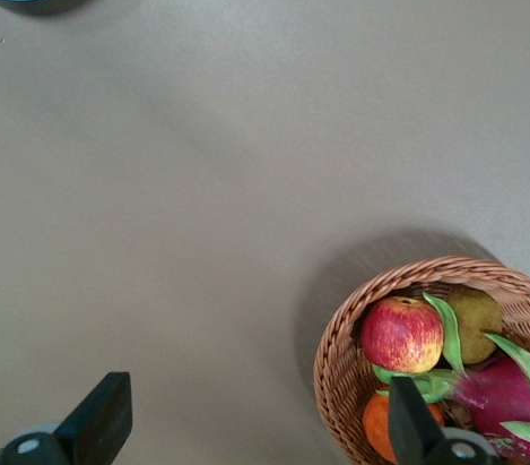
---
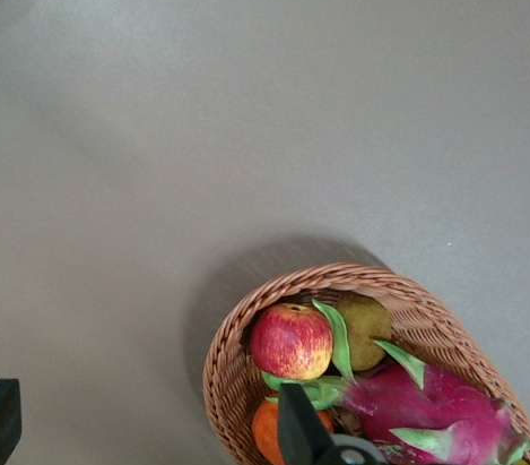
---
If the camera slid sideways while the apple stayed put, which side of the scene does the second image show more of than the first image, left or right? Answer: Right.
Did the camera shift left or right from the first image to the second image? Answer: Right.
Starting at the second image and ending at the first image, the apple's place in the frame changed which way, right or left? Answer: Right.
